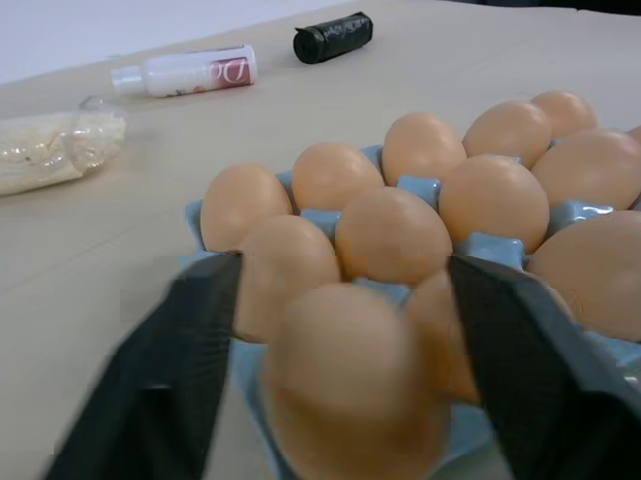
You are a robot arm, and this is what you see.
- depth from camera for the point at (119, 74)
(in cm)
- Approx. 40.0 centimeters
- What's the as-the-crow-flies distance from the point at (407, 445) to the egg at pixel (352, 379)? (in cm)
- Approx. 1.7 centimeters
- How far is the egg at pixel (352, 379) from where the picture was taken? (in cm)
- Approx. 8.4 centimeters
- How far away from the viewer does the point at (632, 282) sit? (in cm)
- Approx. 11.4 centimeters
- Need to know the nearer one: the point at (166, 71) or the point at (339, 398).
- The point at (339, 398)
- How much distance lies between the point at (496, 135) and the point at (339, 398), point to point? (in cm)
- Approx. 16.1 centimeters
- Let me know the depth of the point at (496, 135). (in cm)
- Approx. 19.5 centimeters
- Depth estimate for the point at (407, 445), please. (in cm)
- Approx. 8.2 centimeters
